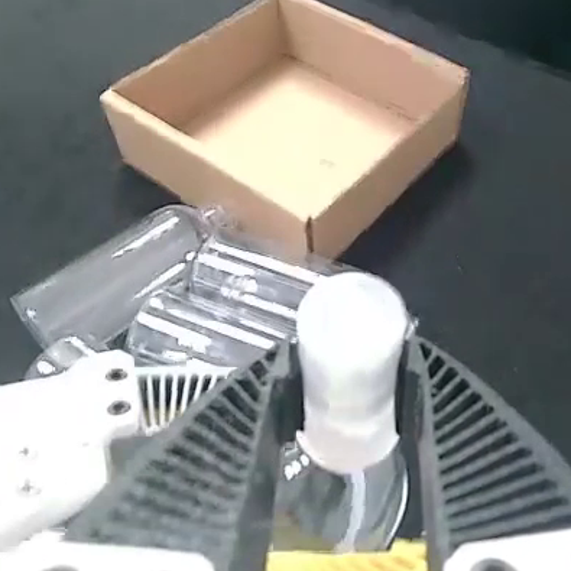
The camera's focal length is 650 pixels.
Question: How wide does the cardboard box at [294, 117] measure, in centimeters? Answer in JSON.
Answer: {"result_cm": 16.9}

Question: Who is nearer to the camera, the bottle at [354, 360] or the cardboard box at [294, 117]? Answer in JSON.
Answer: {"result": "bottle"}

Question: Kindly provide the distance between the cardboard box at [294, 117] and the bottle at [354, 360]. Answer in centimeters. Answer in JSON.
Answer: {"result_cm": 32.5}

